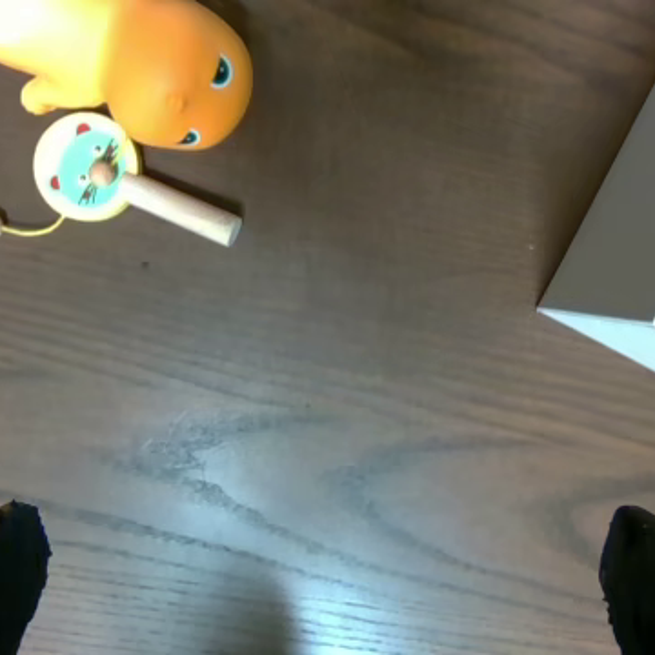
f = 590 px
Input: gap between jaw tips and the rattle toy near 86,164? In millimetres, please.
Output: About 237 millimetres from the rattle toy near 86,164.
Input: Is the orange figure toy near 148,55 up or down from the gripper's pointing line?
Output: It's up.
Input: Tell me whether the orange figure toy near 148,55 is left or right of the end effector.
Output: Looks like left.
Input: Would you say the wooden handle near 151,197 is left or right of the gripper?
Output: left
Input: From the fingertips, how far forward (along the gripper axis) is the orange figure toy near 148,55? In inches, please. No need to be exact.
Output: 7 inches from the fingertips.
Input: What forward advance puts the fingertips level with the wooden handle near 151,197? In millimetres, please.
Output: 204 millimetres in the pointing direction.
